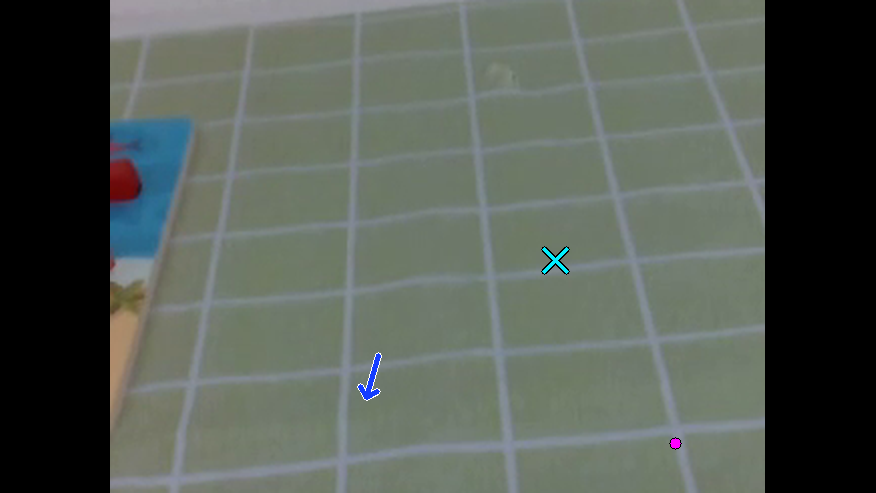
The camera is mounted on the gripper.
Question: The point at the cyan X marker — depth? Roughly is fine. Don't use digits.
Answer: thirty-six centimetres

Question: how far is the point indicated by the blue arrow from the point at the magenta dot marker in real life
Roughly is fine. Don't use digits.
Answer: eight centimetres

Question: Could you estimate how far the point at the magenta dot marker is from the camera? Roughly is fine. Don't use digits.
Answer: thirty centimetres

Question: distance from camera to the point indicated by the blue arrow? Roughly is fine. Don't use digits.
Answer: thirty-three centimetres

